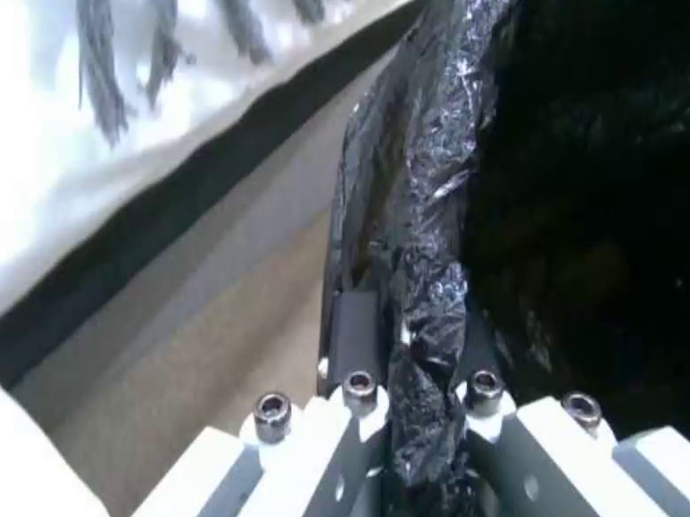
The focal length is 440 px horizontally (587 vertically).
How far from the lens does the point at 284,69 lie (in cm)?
38.3

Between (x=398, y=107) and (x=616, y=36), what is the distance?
0.09 meters

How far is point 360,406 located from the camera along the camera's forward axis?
9.5 cm

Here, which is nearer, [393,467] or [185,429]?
[393,467]

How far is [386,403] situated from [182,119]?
0.835 ft

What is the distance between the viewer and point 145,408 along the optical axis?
532 millimetres

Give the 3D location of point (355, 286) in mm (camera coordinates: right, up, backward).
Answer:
(3, -6, -131)

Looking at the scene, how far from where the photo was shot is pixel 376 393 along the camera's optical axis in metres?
0.10

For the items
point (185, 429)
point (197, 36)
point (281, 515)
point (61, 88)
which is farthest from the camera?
point (185, 429)

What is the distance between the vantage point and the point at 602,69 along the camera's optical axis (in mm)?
158

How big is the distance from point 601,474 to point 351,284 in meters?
0.08

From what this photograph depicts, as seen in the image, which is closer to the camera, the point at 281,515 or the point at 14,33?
the point at 281,515

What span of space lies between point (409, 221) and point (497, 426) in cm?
3.9

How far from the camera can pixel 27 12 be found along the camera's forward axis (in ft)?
0.68

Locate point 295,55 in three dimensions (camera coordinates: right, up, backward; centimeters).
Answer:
(-4.2, 12.8, -37.4)

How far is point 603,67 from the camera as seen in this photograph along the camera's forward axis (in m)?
0.16

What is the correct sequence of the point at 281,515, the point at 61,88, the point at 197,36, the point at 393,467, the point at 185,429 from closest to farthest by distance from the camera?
1. the point at 281,515
2. the point at 393,467
3. the point at 61,88
4. the point at 197,36
5. the point at 185,429

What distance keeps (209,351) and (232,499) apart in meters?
0.53

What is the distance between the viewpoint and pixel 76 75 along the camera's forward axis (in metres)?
0.23

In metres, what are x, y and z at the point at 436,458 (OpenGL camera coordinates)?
(0.019, -0.031, -0.090)

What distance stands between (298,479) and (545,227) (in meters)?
0.17

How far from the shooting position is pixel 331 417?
0.09 metres

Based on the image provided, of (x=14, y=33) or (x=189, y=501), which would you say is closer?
(x=189, y=501)
